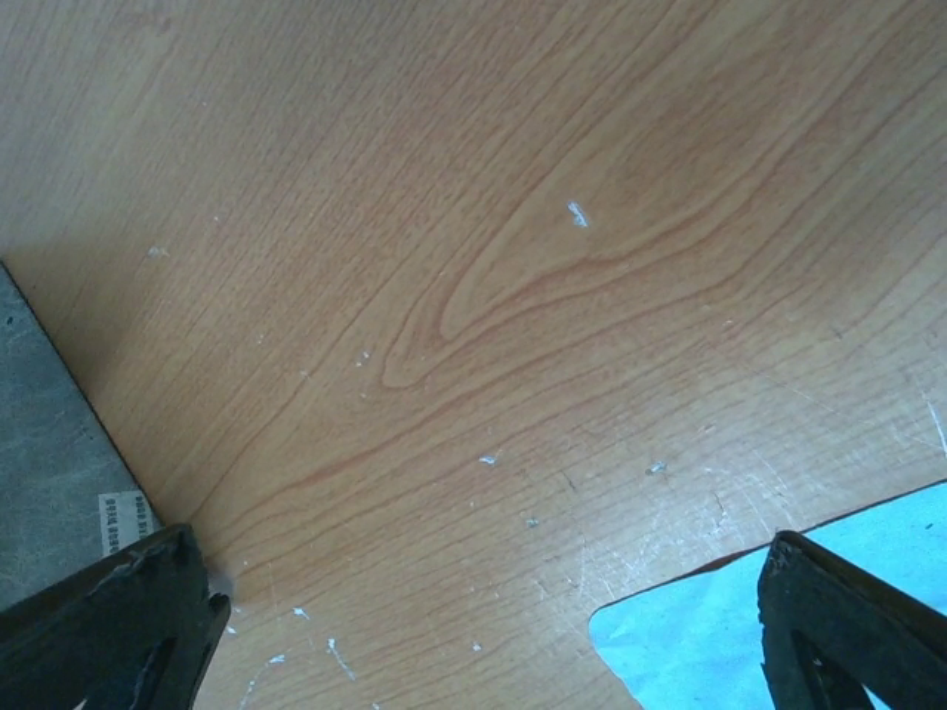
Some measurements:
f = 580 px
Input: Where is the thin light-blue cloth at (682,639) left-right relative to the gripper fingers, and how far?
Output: right: 5.9 cm
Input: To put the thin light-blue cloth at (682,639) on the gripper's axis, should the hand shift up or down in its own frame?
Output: down
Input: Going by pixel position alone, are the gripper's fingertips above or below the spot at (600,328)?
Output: below
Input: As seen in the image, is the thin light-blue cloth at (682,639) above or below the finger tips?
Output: below
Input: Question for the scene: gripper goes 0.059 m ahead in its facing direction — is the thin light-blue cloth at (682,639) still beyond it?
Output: no
